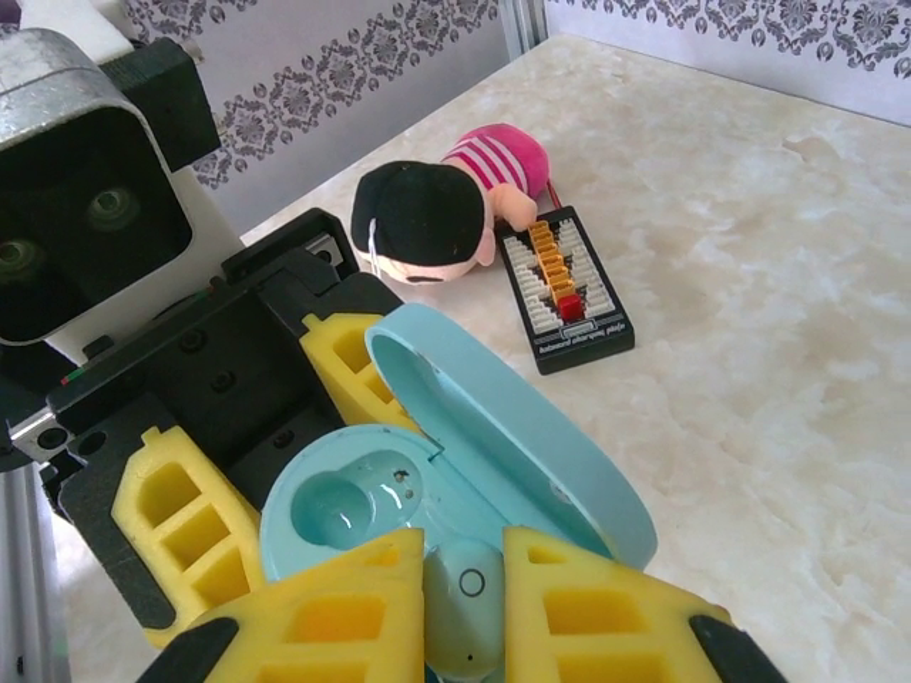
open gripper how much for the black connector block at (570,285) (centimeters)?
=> 6.7
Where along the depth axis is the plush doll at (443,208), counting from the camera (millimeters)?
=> 399
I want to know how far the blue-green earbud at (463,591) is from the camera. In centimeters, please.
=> 8.4
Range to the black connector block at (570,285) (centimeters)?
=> 39.7
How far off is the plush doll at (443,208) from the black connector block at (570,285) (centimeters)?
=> 10.5
